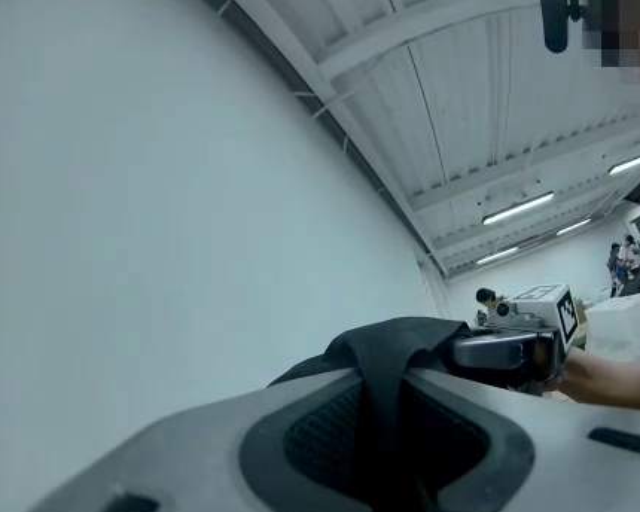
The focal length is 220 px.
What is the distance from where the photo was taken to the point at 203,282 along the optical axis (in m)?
0.411

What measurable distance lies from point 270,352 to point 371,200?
1.548 metres

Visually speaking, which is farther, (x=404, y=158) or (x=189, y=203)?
(x=404, y=158)

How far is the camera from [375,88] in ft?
4.125

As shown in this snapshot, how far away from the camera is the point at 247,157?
655 mm

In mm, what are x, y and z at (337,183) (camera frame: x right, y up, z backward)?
(87, 407, -1237)

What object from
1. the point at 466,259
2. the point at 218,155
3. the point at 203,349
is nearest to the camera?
the point at 203,349

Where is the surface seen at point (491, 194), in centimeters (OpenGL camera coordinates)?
(238.3, 91.8, -251.2)

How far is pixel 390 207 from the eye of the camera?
2.405 m

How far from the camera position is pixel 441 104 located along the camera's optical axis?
134.4 centimetres

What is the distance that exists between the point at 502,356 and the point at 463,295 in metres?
5.185

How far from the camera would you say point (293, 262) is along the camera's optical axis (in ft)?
2.173

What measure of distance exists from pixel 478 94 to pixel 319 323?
1.949 m

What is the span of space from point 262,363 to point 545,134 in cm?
308.4

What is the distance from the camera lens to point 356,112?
4.682 feet

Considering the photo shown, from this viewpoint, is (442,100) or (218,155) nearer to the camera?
(218,155)

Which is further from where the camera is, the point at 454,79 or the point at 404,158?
the point at 404,158

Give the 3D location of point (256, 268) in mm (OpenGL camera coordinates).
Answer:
(-148, -29, -534)

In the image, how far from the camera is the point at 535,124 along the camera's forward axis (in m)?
1.369

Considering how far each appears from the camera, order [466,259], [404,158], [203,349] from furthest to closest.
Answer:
[466,259], [404,158], [203,349]

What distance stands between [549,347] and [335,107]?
1.444 metres

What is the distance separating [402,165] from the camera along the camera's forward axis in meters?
1.968

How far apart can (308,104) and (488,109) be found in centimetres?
147.7
